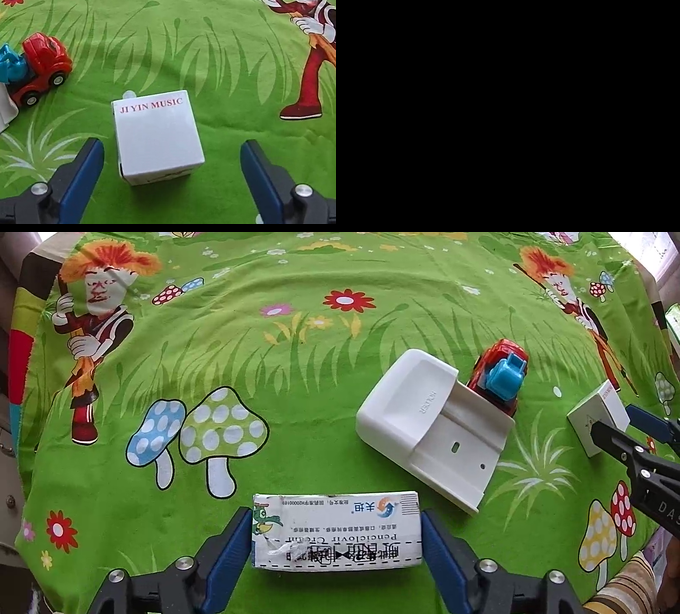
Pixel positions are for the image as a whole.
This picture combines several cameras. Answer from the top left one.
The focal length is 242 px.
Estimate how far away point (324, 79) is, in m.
0.188
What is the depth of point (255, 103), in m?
0.172
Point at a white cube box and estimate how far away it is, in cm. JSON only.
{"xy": [155, 135], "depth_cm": 11.5}
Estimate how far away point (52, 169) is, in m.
0.137
